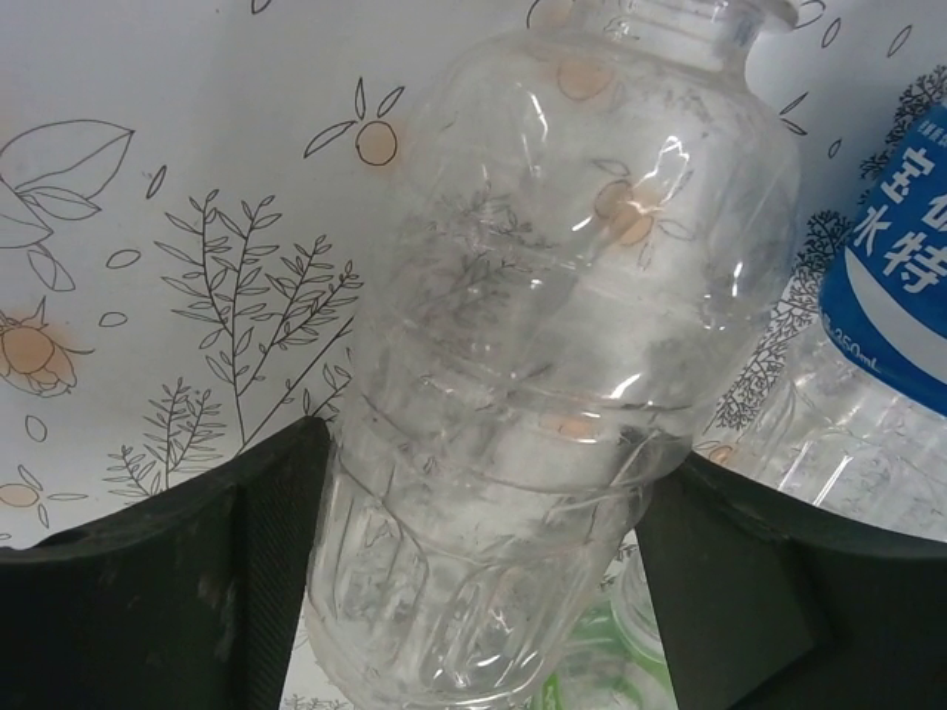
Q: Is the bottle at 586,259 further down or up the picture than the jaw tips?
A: up
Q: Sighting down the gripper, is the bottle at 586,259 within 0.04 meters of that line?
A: no
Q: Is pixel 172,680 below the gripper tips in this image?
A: yes
